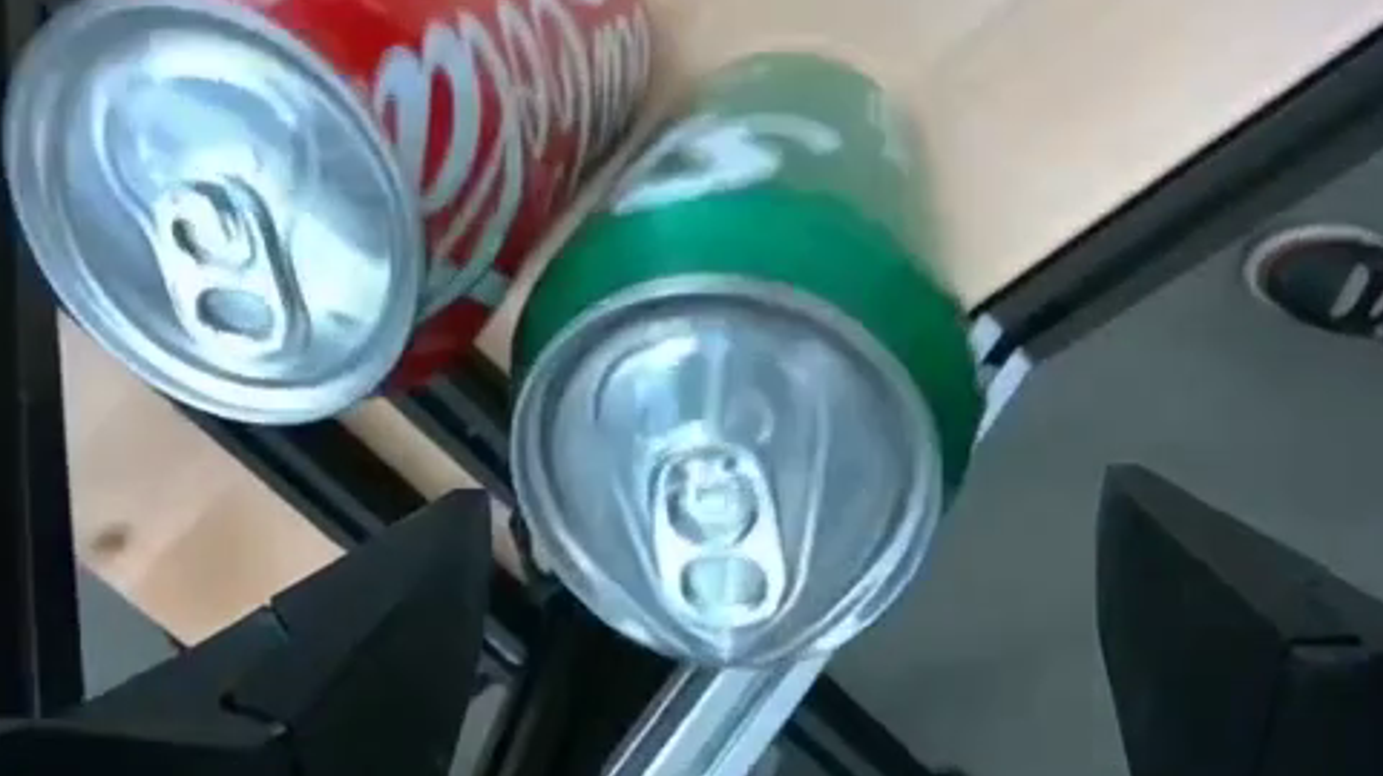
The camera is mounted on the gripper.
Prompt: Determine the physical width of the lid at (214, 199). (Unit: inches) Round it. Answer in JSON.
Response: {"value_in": 2}

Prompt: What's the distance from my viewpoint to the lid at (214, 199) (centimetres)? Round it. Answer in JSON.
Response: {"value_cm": 11}

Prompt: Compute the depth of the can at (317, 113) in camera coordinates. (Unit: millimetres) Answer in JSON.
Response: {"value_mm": 100}

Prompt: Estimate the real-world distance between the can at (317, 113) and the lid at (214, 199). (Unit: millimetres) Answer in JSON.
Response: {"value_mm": 17}

